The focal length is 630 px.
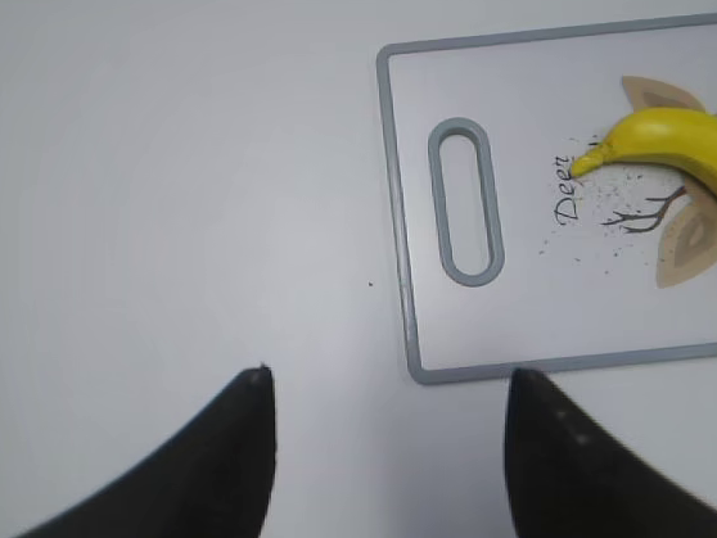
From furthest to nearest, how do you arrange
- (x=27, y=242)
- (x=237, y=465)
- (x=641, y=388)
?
(x=27, y=242)
(x=641, y=388)
(x=237, y=465)

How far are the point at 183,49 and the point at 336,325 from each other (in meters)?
0.21

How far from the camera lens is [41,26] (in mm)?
429

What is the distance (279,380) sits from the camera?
0.40 metres

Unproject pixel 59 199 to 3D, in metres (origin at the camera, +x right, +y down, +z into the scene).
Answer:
(-0.192, -0.045, 0.415)

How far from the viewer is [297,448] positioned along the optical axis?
39.1cm

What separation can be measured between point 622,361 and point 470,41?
0.23 metres

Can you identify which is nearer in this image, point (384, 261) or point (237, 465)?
point (237, 465)

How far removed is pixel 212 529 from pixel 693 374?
0.38 m

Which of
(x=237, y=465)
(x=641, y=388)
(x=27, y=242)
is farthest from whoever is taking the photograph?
(x=27, y=242)

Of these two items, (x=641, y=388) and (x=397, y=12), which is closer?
(x=641, y=388)

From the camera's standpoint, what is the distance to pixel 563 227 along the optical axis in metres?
0.39

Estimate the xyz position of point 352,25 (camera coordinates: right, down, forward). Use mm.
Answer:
(-4, -164, 420)

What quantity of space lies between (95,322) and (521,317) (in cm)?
26.5

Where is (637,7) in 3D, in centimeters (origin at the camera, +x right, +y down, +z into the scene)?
(18.6, -17.5, 41.2)

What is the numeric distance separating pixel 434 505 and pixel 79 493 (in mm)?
214

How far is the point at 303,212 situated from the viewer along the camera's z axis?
40.8 centimetres

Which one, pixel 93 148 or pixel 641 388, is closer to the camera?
pixel 641 388

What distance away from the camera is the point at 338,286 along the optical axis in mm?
402

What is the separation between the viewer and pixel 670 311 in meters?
0.39

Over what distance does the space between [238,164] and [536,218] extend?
0.640ft

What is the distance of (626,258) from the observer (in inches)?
15.31

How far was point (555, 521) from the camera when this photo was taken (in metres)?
0.09
